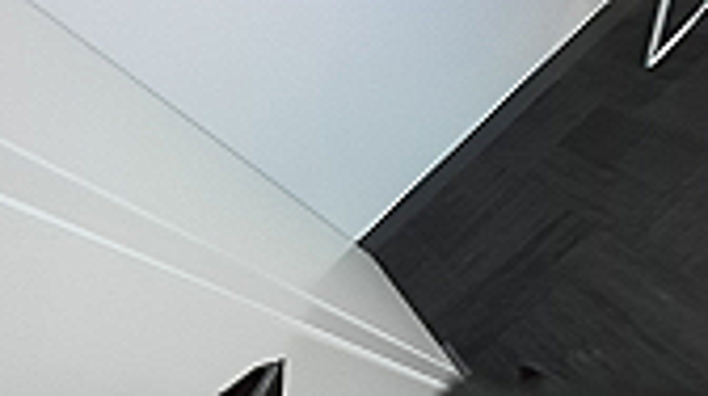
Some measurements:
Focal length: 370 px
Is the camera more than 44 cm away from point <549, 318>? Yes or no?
yes
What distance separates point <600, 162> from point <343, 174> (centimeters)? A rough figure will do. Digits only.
75
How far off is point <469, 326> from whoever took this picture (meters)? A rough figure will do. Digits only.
1.05
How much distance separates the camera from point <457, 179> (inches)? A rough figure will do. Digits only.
53
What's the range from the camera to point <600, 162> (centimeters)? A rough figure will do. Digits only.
106
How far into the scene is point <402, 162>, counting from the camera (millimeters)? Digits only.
1214
